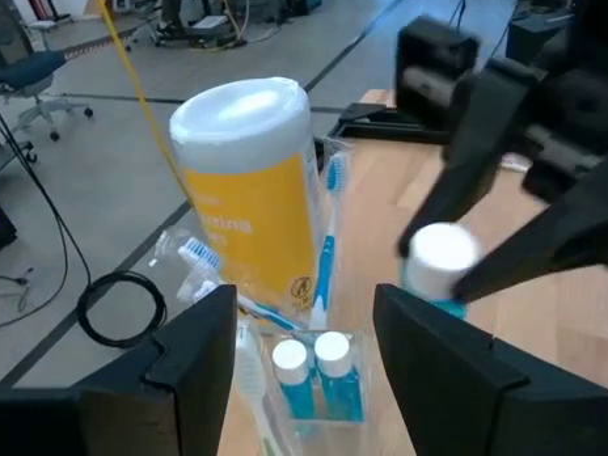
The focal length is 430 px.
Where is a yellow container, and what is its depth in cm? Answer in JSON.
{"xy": [241, 135], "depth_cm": 28.3}
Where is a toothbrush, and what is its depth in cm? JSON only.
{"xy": [337, 168], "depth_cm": 32.9}
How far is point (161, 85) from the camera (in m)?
3.591
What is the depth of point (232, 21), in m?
4.159
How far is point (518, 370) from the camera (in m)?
0.063
